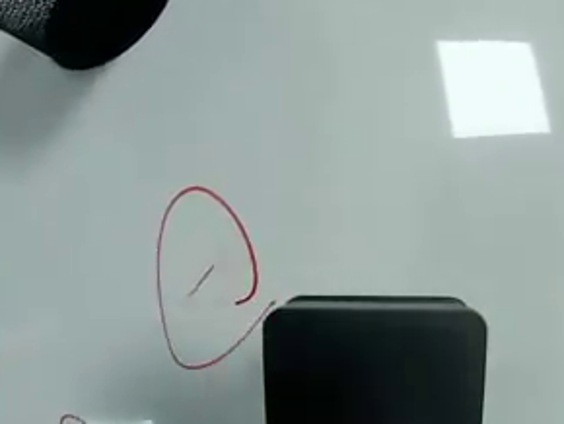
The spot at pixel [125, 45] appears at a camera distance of 19 cm.
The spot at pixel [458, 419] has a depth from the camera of 7 cm.
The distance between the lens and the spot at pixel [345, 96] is 17 cm.
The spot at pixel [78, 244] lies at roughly 19 cm from the camera.
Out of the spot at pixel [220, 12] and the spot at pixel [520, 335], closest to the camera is the spot at pixel [520, 335].
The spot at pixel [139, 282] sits 18 cm from the camera.
